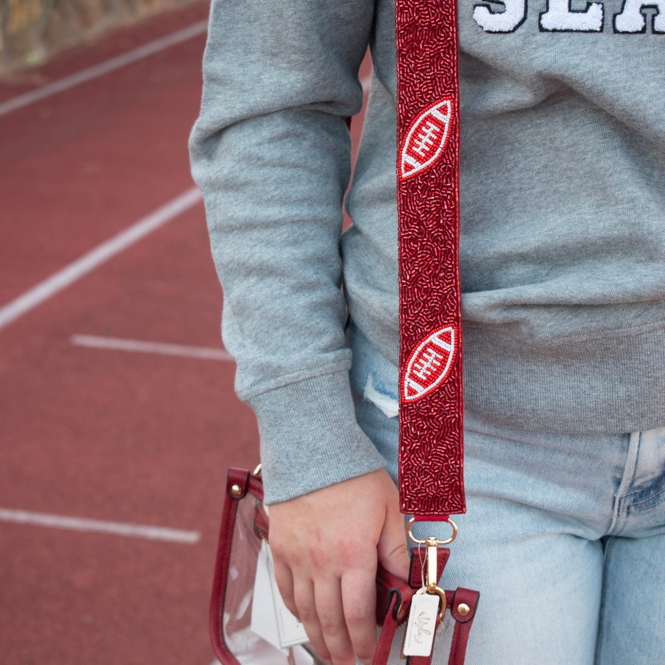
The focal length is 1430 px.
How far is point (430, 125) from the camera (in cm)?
114.2
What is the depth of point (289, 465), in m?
1.214
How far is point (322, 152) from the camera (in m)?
1.262
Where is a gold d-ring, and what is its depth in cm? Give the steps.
Pixel: (427, 540)
Endpoints: (406, 532), (456, 535)
Size in the image = √((456 − 406)² + (535 − 532)²) = 50 px
Physical size ≈ 4.1 cm
Depth = focal length × physical size ÷ size in the image = 1430 × 4.1 ÷ 50 = 117.3 cm
